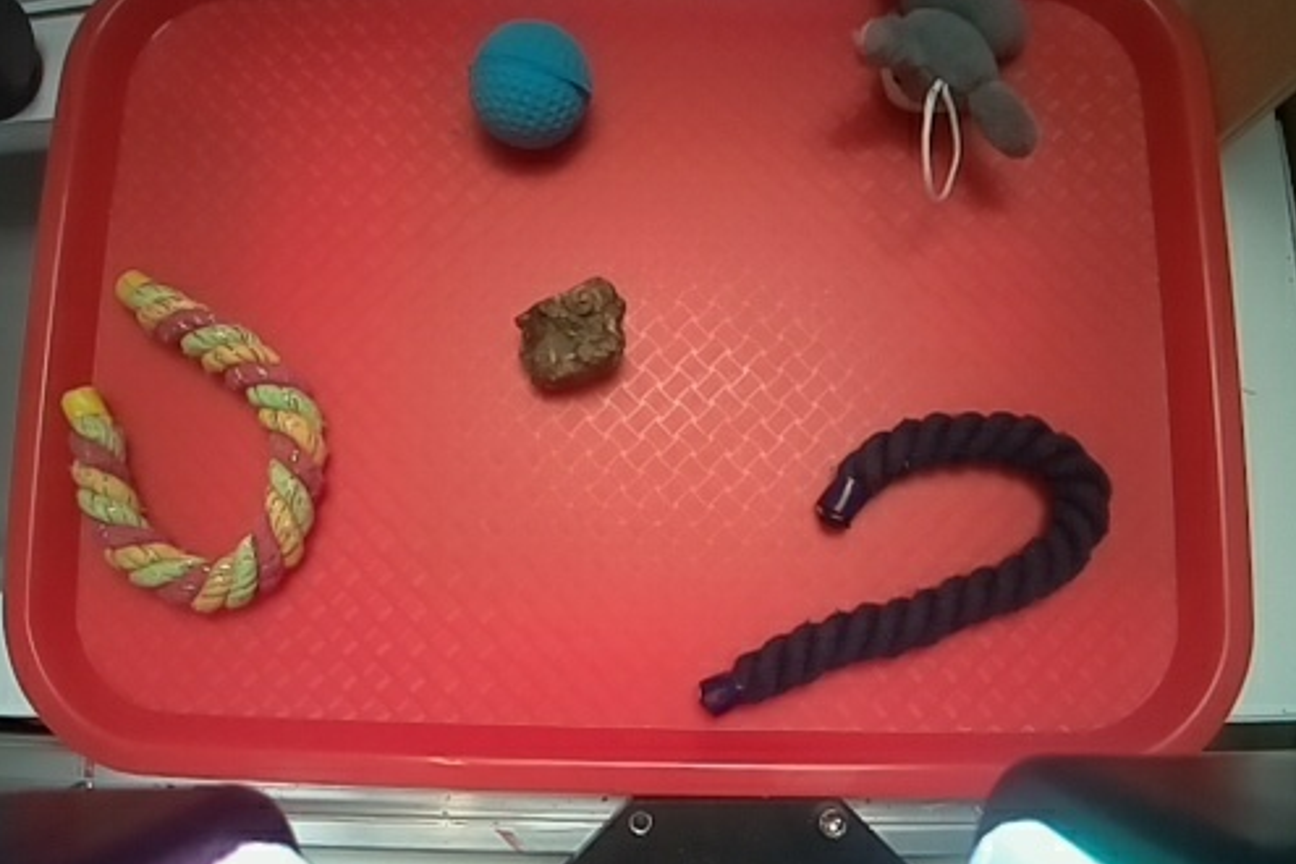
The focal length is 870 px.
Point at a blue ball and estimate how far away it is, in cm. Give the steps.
Pixel: (532, 85)
Edges: (530, 22), (530, 150)
Apparent span = 150 − 22 = 128 px
True span ≈ 4.2 cm
Distance from the camera = focal length × true span / apparent span = 870 × 4.2 / 128 = 28.5 cm
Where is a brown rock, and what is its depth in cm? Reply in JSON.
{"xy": [572, 331], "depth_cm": 28.8}
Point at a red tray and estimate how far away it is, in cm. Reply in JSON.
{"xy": [608, 650], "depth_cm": 29.5}
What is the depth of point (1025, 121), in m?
0.283
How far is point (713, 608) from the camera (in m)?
0.296
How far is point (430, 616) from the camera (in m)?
0.296
